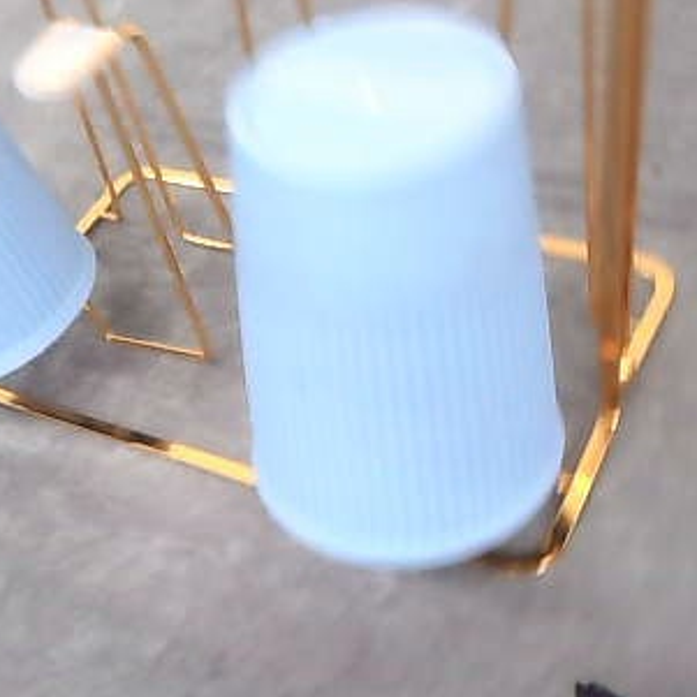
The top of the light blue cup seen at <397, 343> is 14.4 cm above the table.
